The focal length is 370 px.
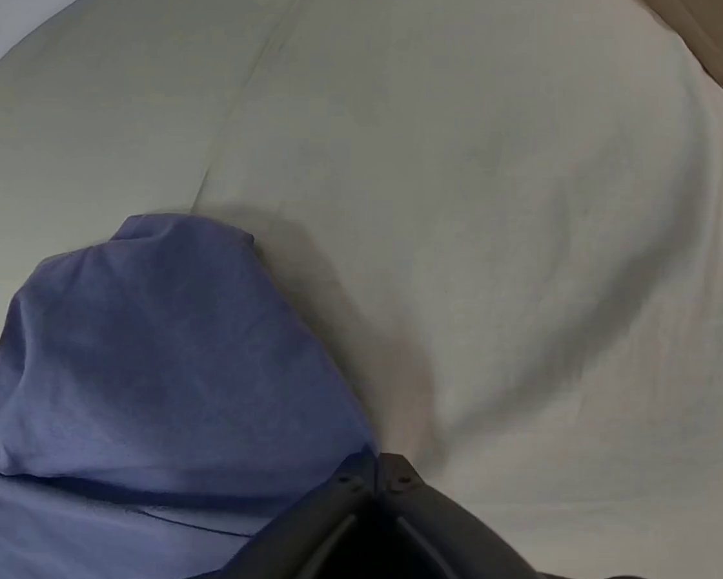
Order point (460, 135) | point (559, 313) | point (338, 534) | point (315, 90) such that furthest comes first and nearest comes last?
point (315, 90)
point (460, 135)
point (559, 313)
point (338, 534)

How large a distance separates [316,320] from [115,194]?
0.490ft

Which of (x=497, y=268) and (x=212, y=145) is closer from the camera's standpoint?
(x=497, y=268)

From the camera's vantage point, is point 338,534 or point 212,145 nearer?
point 338,534

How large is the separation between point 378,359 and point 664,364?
12.0 centimetres

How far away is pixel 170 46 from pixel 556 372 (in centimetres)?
34.7

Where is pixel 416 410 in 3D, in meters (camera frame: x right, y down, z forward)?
(0.019, 0.042, 0.123)

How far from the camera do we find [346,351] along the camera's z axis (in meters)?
0.133

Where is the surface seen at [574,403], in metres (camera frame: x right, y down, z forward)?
(0.079, 0.042, 0.117)

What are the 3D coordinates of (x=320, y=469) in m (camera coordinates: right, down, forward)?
(-0.014, 0.062, 0.116)

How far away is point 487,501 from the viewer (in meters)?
0.109

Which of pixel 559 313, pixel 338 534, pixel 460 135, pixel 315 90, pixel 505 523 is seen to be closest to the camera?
pixel 338 534

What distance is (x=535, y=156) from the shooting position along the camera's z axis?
0.512ft

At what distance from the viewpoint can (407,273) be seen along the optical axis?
5.57 inches

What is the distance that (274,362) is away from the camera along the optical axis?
0.435ft

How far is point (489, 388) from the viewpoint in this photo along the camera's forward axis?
123mm

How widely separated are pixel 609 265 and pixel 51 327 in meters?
0.270

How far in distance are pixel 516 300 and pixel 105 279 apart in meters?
0.187

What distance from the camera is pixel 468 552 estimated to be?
0.180 ft

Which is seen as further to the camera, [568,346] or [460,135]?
[460,135]

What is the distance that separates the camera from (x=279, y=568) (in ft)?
0.170

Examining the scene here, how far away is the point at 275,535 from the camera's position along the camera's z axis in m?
0.062

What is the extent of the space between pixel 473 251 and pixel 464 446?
0.075m
